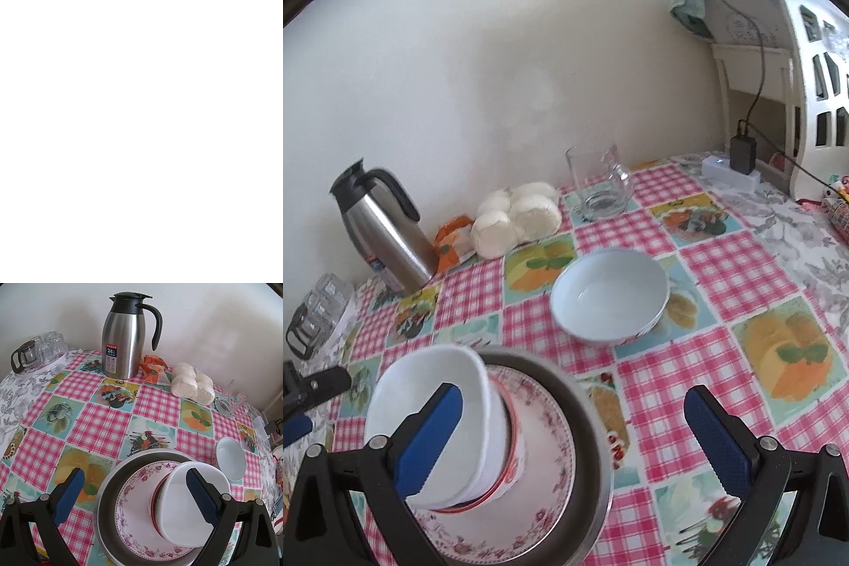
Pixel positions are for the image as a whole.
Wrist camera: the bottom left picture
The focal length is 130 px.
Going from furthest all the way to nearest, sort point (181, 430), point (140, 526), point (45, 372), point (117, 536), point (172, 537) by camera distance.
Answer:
point (45, 372) → point (181, 430) → point (140, 526) → point (117, 536) → point (172, 537)

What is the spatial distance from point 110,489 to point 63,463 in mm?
130

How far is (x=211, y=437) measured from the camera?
34.2cm

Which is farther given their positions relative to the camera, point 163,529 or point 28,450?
point 28,450

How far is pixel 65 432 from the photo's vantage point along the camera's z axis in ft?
0.886

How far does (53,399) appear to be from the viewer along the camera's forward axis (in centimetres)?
31.3

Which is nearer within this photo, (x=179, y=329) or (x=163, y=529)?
(x=163, y=529)

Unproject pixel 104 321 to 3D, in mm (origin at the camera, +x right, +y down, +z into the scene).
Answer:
(-142, -418, 406)

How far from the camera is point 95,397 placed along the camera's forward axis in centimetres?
33.9

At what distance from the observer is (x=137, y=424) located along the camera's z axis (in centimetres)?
31.8

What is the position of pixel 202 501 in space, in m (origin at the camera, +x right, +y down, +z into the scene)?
(0.046, 0.055, 0.078)

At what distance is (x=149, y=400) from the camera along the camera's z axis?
366 mm

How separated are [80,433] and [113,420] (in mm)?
82

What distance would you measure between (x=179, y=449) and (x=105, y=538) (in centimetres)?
24.1

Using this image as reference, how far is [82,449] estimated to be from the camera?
259 millimetres

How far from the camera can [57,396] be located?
0.320 m

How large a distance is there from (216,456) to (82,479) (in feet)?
0.853
